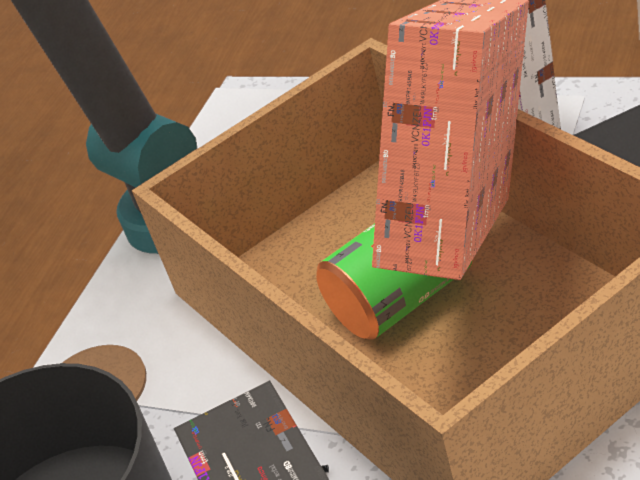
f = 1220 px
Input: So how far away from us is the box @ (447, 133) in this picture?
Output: Maybe 756 mm.
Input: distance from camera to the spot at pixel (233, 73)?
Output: Maybe 2479 mm.
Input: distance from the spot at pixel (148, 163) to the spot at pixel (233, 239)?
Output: Around 100 mm.
